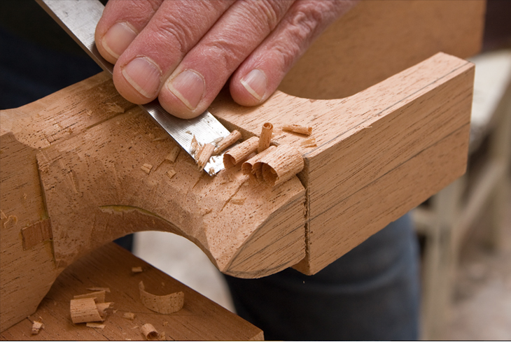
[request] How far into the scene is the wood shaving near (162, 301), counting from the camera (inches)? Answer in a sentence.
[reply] I'd say 12.6 in.
